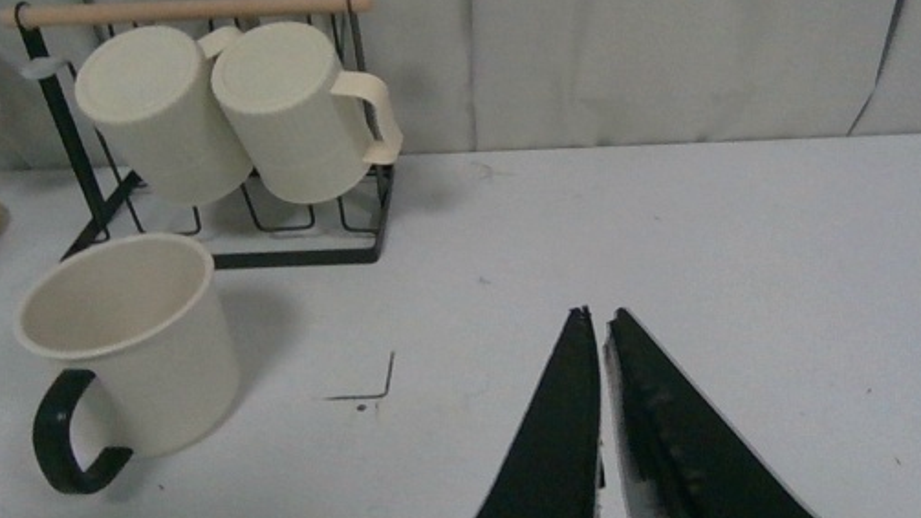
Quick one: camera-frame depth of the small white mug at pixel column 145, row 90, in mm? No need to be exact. 427
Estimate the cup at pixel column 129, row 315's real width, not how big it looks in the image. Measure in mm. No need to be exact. 85
